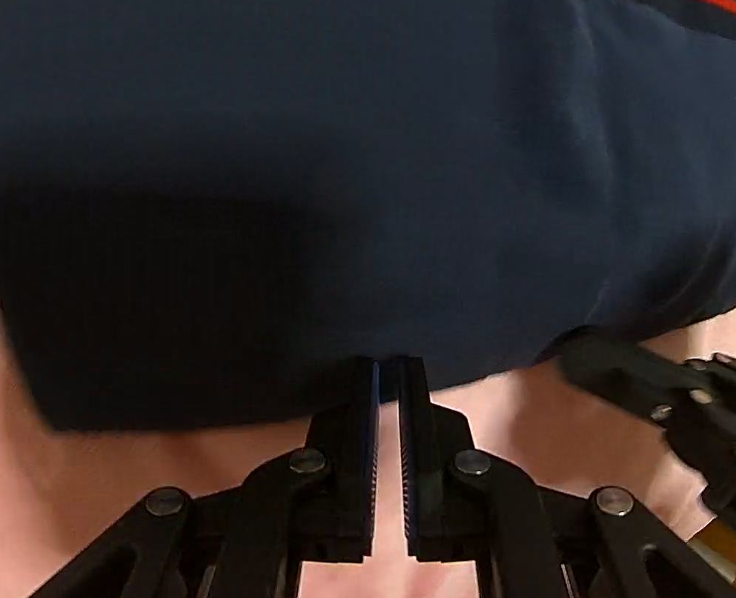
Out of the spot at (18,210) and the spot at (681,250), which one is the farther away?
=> The spot at (681,250).
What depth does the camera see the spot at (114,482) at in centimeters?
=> 11.2 cm.
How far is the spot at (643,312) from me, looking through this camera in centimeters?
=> 15.9 cm.
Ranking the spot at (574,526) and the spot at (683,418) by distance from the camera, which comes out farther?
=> The spot at (683,418).
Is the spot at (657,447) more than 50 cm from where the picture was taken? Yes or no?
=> No.
